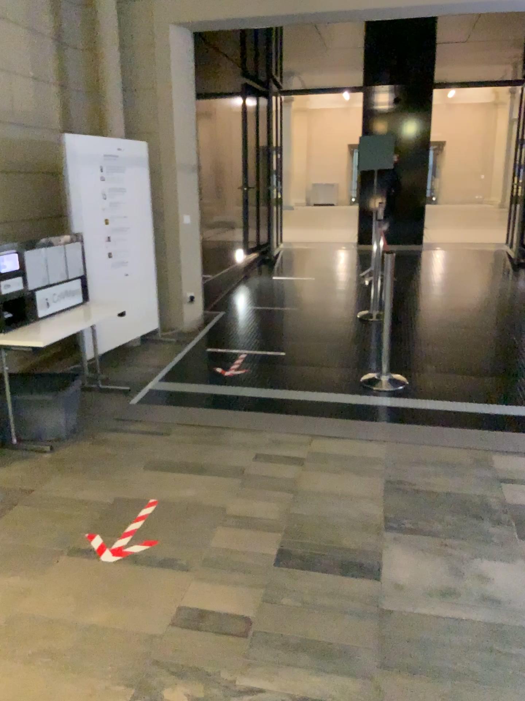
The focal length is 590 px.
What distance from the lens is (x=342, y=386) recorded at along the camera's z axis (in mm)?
4578

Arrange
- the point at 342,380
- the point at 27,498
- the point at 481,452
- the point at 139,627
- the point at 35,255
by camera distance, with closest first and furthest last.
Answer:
the point at 139,627 → the point at 27,498 → the point at 481,452 → the point at 35,255 → the point at 342,380

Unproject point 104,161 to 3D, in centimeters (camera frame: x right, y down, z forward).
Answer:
(-127, -146, 473)

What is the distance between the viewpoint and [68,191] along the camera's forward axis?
452cm

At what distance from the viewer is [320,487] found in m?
3.10

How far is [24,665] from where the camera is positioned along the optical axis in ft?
6.45

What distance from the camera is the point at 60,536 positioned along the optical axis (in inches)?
105

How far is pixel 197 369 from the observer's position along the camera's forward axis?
487 centimetres

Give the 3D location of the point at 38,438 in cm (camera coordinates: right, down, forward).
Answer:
(-139, 59, 365)

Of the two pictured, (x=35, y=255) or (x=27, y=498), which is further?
(x=35, y=255)

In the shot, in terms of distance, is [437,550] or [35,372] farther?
[35,372]

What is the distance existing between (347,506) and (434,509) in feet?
1.39

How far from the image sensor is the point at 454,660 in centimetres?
198

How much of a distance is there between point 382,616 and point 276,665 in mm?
459

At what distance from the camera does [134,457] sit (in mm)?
3447

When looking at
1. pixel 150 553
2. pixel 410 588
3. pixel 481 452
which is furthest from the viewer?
pixel 481 452

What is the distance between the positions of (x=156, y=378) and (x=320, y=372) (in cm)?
135

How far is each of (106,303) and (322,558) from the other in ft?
9.04

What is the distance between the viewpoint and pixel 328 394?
14.1 feet

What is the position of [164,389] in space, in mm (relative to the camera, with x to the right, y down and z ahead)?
(-745, 352, 4488)

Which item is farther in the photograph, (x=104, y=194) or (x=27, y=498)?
(x=104, y=194)

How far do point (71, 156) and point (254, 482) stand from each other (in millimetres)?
2929

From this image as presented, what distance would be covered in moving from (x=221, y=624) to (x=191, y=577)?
293 millimetres
